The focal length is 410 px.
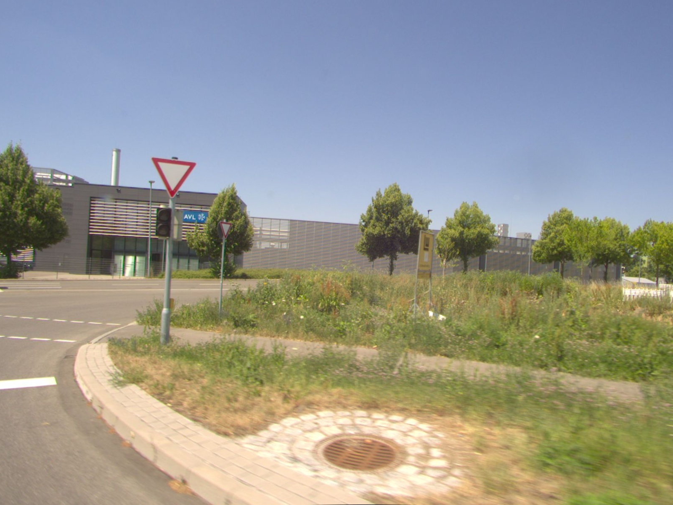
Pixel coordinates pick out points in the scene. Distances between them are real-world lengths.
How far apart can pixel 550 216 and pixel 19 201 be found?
57.8 meters

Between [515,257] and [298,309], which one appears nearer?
[298,309]

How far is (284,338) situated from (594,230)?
47.8 m

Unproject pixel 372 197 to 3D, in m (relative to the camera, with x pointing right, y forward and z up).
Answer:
(3.99, 44.54, 5.74)

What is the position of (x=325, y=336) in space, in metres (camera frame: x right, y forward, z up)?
(-0.28, 11.18, -2.19)

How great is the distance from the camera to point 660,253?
51.7 metres

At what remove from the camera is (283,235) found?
2390 inches

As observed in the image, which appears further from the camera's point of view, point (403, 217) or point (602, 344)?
point (403, 217)

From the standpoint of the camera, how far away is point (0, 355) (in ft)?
24.9

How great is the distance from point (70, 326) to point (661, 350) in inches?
586

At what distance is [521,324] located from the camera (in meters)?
10.8

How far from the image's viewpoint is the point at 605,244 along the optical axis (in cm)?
4605

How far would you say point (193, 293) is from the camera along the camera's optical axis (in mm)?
26227

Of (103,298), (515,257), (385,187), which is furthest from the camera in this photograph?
(515,257)

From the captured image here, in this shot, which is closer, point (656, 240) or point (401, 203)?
point (401, 203)

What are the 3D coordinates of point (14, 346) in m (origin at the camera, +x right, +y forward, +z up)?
(-6.36, 8.58, -1.80)

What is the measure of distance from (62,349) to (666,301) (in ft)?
87.2

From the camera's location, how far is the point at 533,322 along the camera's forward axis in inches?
417

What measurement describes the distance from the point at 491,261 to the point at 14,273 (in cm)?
5922

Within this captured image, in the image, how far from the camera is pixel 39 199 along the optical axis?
108ft

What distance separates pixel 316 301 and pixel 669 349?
977 centimetres

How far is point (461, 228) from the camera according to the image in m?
47.0

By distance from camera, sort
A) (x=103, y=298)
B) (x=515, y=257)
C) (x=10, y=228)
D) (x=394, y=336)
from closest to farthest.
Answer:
(x=394, y=336), (x=103, y=298), (x=10, y=228), (x=515, y=257)
